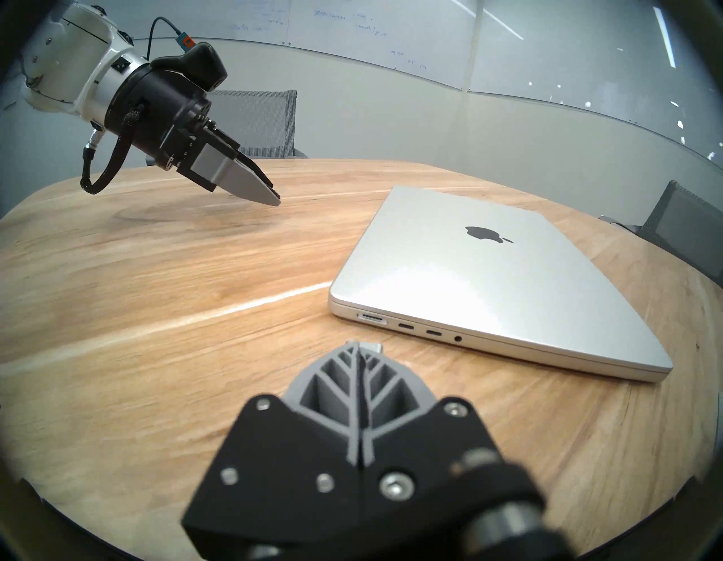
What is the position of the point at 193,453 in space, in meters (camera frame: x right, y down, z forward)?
(-0.058, 0.063, 0.085)

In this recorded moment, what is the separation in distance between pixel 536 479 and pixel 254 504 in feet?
0.341

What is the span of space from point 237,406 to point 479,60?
324.9 cm

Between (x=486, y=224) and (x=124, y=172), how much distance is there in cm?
58.6

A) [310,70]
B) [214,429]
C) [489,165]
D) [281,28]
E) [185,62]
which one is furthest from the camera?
[489,165]

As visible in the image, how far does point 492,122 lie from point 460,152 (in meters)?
0.426

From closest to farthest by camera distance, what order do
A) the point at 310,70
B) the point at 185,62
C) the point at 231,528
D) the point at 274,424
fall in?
the point at 231,528, the point at 274,424, the point at 185,62, the point at 310,70

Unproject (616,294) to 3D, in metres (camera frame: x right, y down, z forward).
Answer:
(0.206, 0.016, 0.186)

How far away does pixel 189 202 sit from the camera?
304 mm

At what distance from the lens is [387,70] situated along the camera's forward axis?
6.457ft

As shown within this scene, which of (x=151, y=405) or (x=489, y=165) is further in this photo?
(x=489, y=165)

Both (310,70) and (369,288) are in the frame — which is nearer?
(369,288)

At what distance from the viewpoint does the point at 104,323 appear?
12.9 centimetres

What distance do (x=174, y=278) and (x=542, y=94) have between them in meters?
2.845

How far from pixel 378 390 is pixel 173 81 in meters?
0.285

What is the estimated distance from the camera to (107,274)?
0.166 meters

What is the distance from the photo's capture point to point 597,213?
1847 millimetres

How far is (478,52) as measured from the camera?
226.0 centimetres

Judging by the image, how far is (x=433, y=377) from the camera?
5.09 inches

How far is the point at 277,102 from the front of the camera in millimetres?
1133

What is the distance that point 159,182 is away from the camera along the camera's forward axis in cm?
37.1

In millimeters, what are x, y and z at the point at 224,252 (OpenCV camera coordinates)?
(-105, -18, 211)

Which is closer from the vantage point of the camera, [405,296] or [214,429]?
[214,429]
